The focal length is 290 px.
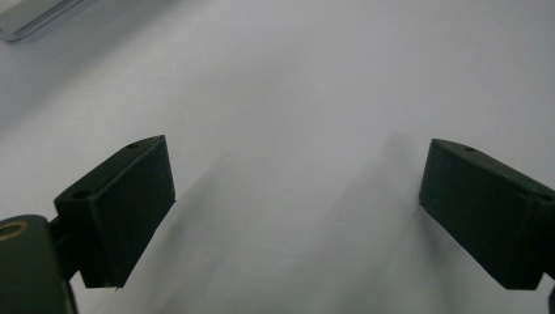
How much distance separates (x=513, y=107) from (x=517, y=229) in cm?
8.5

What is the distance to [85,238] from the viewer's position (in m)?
0.06

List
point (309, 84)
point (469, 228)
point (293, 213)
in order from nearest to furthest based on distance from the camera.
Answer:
point (469, 228)
point (293, 213)
point (309, 84)

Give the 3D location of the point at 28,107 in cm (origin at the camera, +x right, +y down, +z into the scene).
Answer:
(-11.7, -2.3, 13.2)

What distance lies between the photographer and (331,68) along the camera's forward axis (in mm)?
132

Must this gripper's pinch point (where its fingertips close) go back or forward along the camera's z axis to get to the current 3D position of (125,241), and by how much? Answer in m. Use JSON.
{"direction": "back", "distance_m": 0.043}

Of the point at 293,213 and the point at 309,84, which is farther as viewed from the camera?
the point at 309,84

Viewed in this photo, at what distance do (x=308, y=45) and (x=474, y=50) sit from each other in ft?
0.25

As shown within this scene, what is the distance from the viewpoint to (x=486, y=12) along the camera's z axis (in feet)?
0.46

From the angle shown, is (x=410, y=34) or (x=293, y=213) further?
(x=410, y=34)

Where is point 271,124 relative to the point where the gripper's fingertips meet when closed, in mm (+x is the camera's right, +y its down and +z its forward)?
(-12, -16, 11)

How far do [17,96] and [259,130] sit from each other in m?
0.12

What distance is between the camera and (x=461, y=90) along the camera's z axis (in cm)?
12.4

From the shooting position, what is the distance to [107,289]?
0.10 m

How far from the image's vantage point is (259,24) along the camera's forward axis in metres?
0.14

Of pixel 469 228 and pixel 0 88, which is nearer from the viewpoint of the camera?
pixel 469 228

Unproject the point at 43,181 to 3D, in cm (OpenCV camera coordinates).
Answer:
(-9.9, 1.0, 11.9)

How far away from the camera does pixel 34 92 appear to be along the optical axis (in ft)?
0.44

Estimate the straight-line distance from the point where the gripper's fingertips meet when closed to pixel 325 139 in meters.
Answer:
0.02

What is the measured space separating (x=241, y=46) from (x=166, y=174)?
0.08m

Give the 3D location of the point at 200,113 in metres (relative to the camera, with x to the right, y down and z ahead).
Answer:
(-0.034, -0.020, 0.126)

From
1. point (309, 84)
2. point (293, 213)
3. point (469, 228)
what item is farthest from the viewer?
point (309, 84)

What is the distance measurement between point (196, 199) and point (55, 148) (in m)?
0.07

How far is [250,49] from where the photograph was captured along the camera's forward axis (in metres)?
0.14

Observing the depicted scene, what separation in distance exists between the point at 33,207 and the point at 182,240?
0.07 m

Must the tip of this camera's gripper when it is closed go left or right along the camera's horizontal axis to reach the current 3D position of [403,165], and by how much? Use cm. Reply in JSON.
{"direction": "right", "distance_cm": 4.1}

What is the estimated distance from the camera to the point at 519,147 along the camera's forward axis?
0.11 m
